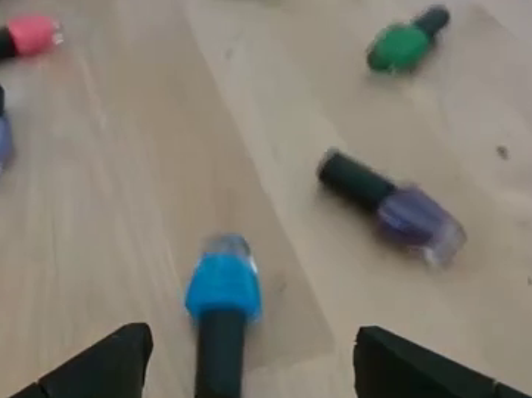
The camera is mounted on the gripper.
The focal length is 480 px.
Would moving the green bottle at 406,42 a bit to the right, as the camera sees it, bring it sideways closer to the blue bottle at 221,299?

No.

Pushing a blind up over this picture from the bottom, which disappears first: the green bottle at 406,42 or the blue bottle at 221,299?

The blue bottle.

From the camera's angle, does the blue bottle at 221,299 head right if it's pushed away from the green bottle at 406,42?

No.

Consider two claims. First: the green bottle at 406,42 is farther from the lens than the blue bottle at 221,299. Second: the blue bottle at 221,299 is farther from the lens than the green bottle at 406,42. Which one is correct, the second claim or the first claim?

The first claim.

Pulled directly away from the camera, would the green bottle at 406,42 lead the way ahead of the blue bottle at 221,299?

Yes.

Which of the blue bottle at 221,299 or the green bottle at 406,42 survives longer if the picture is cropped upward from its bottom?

The green bottle.

